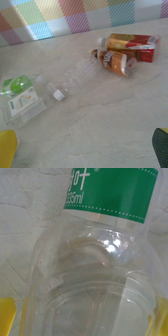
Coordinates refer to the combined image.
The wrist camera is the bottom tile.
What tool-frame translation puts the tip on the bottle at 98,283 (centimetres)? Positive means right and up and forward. [1.4, 0.6, 1.5]
